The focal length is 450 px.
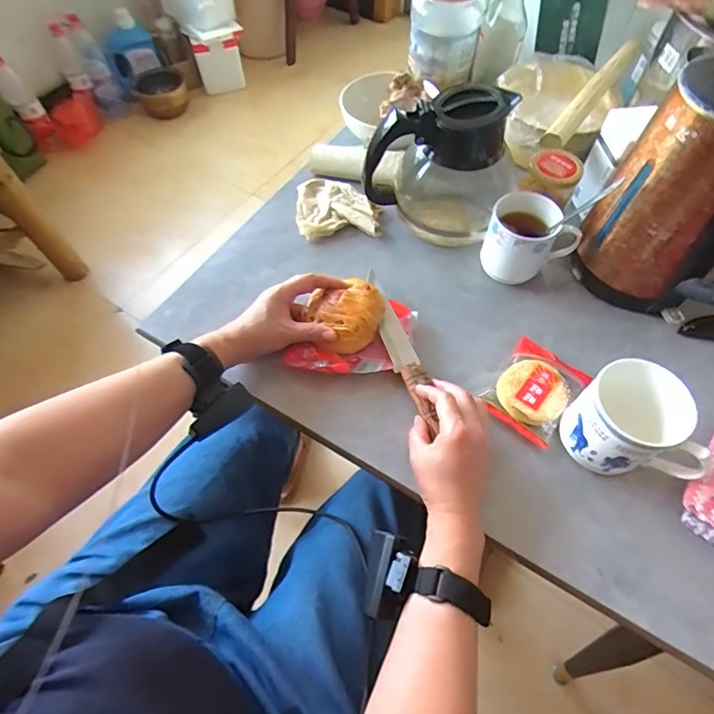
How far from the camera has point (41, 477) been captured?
1.207ft

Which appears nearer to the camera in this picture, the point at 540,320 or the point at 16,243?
the point at 540,320

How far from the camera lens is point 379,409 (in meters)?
0.504

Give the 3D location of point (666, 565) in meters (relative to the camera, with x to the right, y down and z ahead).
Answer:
(0.291, 0.196, 0.424)

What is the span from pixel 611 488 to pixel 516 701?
0.659 meters

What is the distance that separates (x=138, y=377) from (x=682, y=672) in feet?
3.448

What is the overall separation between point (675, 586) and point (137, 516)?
533 millimetres

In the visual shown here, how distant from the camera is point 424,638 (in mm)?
341

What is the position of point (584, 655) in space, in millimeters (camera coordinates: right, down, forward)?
(368, 483, 730)

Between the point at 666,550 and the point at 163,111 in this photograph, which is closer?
the point at 666,550

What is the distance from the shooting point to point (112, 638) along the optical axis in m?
0.371

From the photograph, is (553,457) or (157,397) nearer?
(157,397)

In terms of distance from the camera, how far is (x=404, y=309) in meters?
0.543

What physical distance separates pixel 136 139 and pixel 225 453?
1.336 metres

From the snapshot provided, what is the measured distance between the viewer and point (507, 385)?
0.501 metres

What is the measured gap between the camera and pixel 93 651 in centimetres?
35.8

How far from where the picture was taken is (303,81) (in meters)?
1.712

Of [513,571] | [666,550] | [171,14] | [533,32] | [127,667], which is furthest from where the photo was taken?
[171,14]

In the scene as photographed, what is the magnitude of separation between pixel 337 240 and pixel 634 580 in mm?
505

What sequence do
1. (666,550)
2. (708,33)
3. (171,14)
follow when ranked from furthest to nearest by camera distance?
1. (171,14)
2. (708,33)
3. (666,550)

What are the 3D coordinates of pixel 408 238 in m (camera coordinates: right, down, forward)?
(0.071, -0.163, 0.623)

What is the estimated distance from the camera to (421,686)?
1.041 feet

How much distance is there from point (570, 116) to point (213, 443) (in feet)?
2.015
